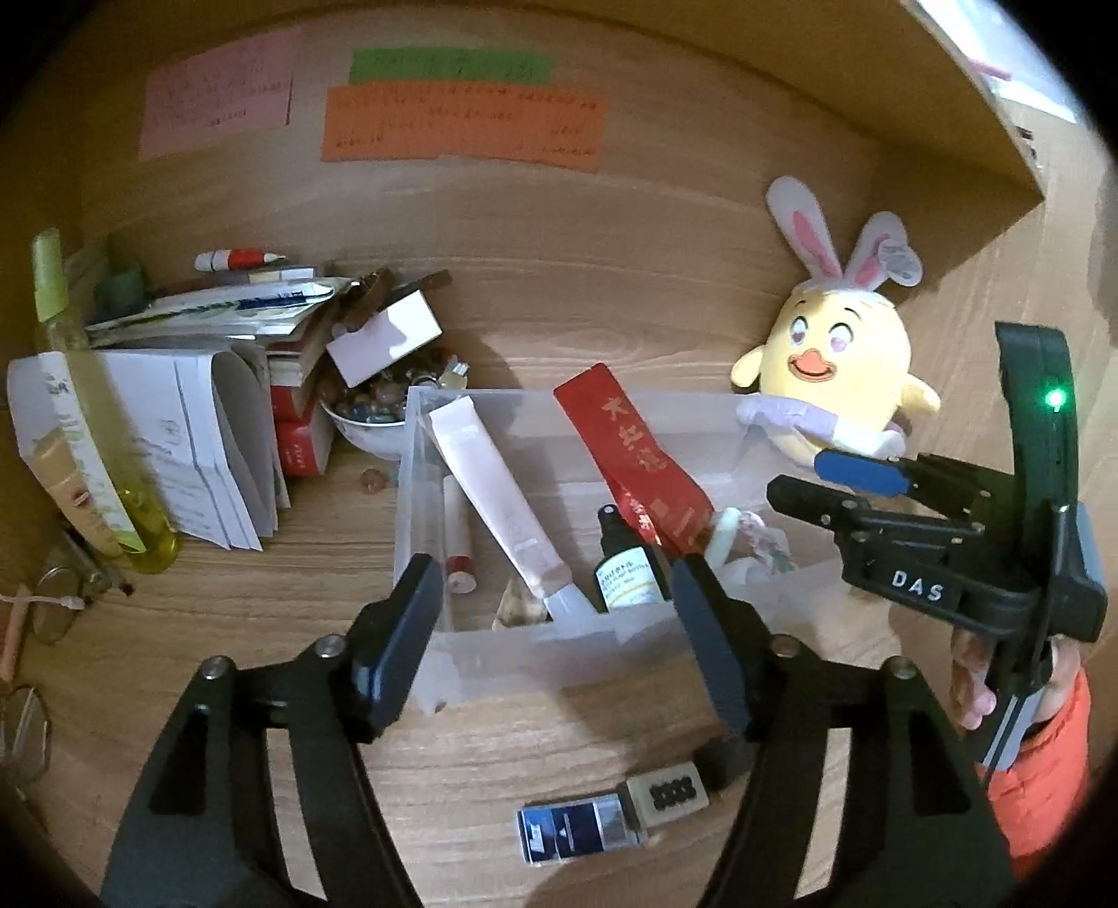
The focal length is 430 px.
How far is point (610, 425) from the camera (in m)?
0.256
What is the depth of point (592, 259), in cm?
33.5
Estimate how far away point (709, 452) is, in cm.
33.2
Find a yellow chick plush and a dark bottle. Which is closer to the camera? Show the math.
Yellow chick plush: pixel (836, 351), depth ≈ 30.3 cm
Dark bottle: pixel (630, 575), depth ≈ 20.3 cm
Depths: 20.3 < 30.3
Answer: dark bottle
